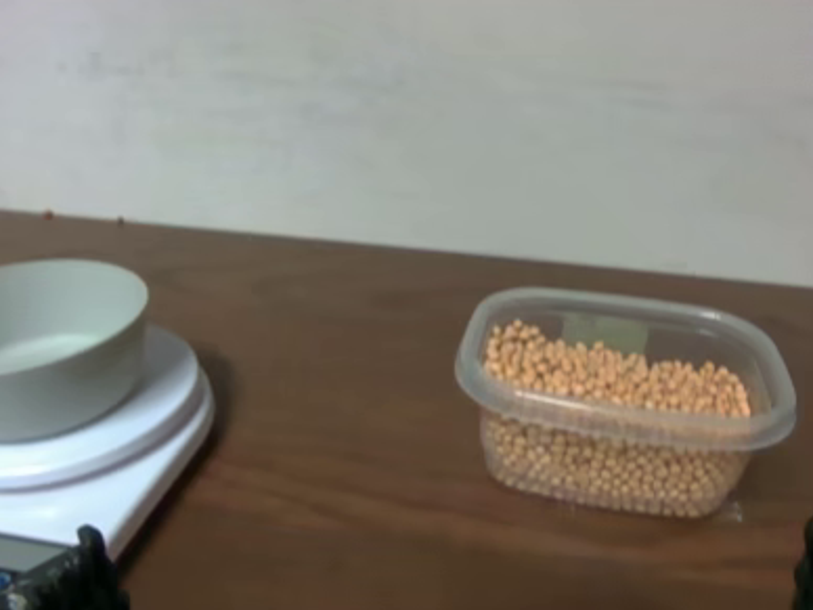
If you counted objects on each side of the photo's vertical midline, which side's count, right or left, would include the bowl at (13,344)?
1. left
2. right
1.
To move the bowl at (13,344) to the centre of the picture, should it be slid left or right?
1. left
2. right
2.
